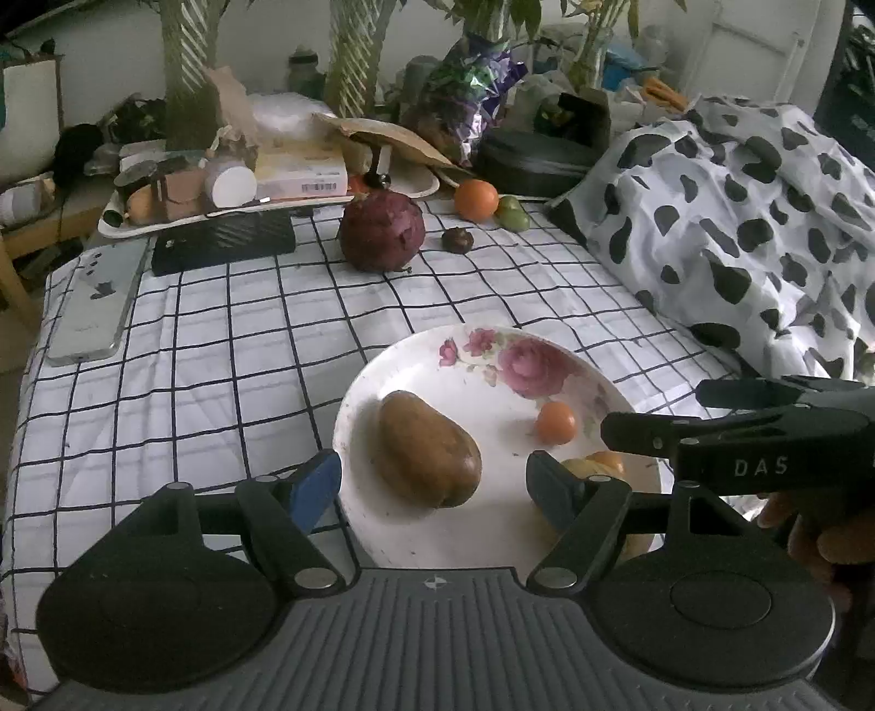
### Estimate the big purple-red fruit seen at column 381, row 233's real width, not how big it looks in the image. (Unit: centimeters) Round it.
7 cm or so.

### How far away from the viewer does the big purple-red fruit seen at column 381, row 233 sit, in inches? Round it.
Approximately 13 in.

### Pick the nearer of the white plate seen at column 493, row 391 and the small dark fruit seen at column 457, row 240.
The white plate, I think.

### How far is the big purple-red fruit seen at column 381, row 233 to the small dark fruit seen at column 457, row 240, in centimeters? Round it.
The distance is about 11 cm.

